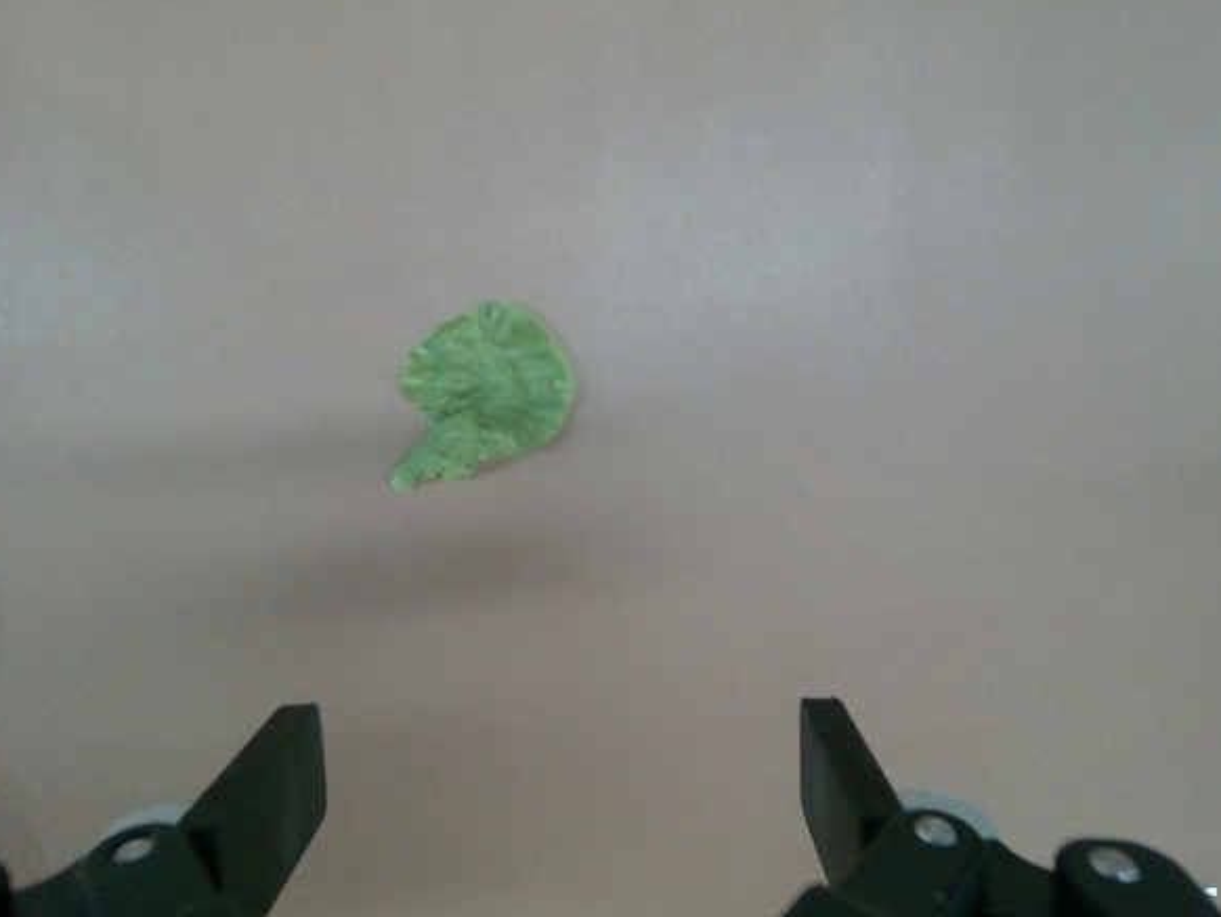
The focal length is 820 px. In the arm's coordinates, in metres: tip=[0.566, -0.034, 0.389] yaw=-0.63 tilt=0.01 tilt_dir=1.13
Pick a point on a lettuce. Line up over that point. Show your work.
Lettuce: at (491, 393)
Going straight down, the gripper lands at: (597, 444)
Gap right in the image ≈ -0.070 m
Gap up in the image ≈ 0.037 m
Image right, in the arm's axes = (cos(yaw), sin(yaw)) = (cos(-0.63), sin(-0.63)) = (0.808, -0.589)
Image up, in the arm's axes = (-sin(yaw), cos(yaw)) = (0.589, 0.808)
Move = gap right * image right + gap up * image up = -0.070 * (0.808, -0.589) + 0.037 * (0.589, 0.808) = (-0.035, 0.071) m
New position = tip + move = (0.566, -0.034) + (-0.035, 0.071) = (0.531, 0.037) m
Length of the move = sqrt((-0.035)^2 + 0.071^2) = 0.079 m
Lined up to begin with (within 0.02 m)? 0.079 >= 0.02, so no
